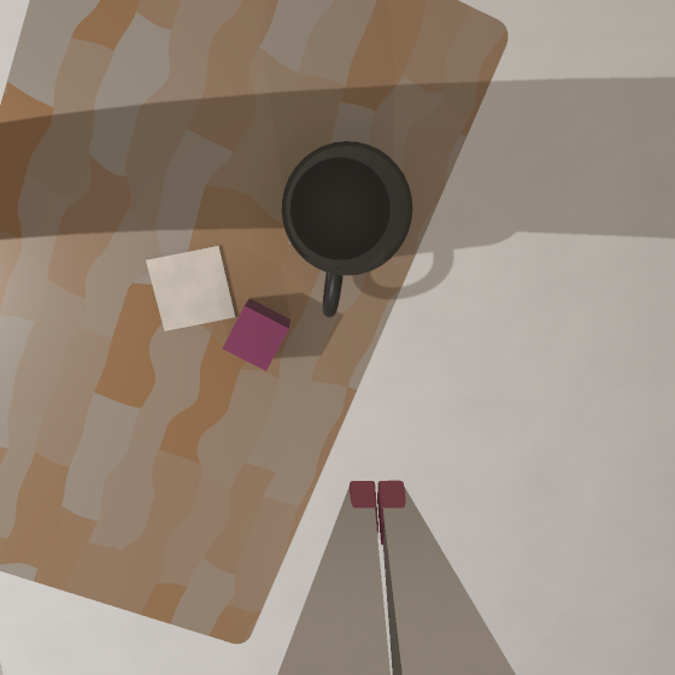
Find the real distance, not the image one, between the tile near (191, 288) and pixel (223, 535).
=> 0.228 meters
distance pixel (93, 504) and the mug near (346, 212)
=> 0.339 meters
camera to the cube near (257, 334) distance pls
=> 0.456 meters
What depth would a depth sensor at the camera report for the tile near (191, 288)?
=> 0.481 meters
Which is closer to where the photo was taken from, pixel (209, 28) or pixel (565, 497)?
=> pixel (209, 28)
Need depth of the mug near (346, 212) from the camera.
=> 0.473 meters
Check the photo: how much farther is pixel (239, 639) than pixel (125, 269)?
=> 0.080 meters
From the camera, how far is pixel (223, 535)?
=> 0.534 meters
